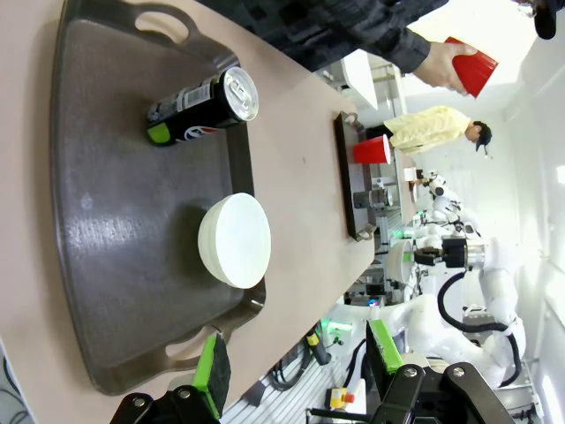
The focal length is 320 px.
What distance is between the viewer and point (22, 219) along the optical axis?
203 millimetres

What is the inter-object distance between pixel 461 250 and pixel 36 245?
0.851m

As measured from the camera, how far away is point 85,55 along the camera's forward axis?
0.819 ft

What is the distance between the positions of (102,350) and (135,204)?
0.503ft

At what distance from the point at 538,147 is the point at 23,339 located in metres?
4.459

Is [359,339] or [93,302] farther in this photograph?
[359,339]

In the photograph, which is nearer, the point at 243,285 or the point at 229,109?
the point at 229,109

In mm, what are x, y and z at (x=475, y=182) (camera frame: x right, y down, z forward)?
(2637, -482, 3646)

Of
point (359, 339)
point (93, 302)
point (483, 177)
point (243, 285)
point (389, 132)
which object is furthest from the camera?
point (483, 177)

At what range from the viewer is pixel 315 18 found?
0.517 meters

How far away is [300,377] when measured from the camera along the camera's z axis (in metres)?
0.927

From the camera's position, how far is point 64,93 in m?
0.235

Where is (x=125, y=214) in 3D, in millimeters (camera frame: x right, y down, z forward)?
(-153, -5, 303)

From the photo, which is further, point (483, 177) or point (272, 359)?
point (483, 177)

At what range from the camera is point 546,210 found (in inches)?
113.89

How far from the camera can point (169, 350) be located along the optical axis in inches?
13.11

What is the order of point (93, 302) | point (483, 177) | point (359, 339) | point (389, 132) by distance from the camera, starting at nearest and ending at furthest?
point (93, 302)
point (359, 339)
point (389, 132)
point (483, 177)

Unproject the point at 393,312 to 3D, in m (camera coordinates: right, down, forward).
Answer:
(0.399, 0.316, 1.007)

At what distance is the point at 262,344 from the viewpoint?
484mm

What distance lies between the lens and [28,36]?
0.188m

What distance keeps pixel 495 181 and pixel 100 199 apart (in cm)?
448.7

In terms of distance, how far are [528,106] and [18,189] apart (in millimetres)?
4527

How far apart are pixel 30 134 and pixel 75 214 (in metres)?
0.084
